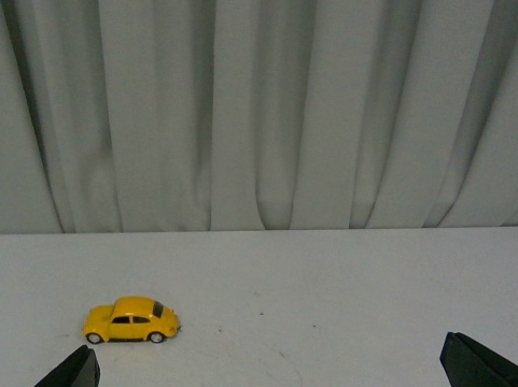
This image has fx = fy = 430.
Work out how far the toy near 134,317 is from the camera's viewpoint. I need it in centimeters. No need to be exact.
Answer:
The toy near 134,317 lies at roughly 44 centimeters from the camera.
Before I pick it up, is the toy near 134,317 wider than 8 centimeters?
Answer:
no
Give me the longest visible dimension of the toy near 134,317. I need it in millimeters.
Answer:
The actual length of the toy near 134,317 is close to 96 millimeters.
